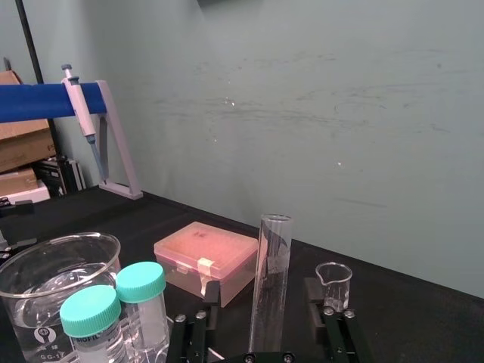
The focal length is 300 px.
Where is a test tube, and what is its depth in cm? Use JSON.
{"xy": [274, 234], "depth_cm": 15.9}
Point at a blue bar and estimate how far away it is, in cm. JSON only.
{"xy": [24, 102], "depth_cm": 55.7}
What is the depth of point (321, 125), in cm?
70.5
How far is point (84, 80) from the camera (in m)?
1.37
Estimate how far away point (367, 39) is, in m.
0.59
